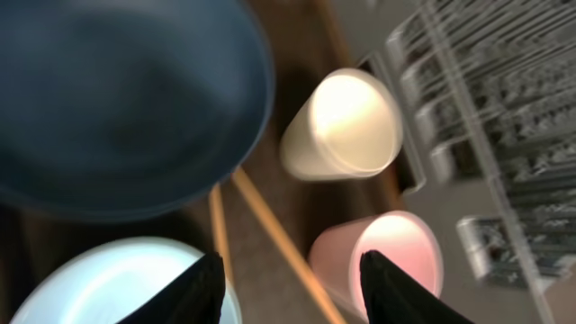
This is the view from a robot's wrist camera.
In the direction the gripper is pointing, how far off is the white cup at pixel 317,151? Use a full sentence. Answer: Along where the gripper points, the separation between its tips and the white cup at pixel 317,151 is 11.1 cm.
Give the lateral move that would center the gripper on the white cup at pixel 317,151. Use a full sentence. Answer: The lateral move that lines the hand up with the white cup at pixel 317,151 is 1.9 cm to the right.
